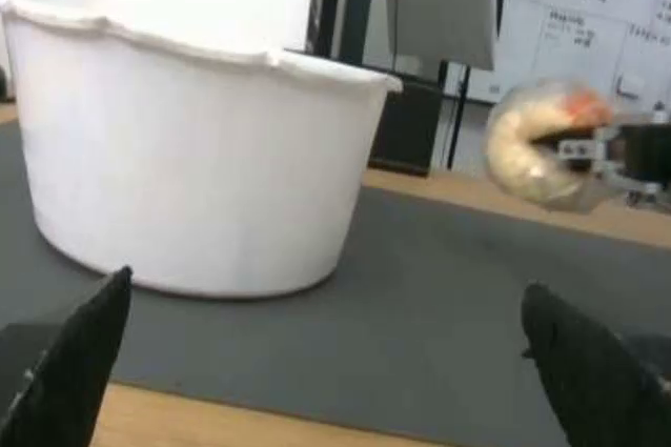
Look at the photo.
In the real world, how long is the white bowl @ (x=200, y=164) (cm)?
about 18.2 cm
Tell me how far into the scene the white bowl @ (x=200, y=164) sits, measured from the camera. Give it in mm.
about 238 mm
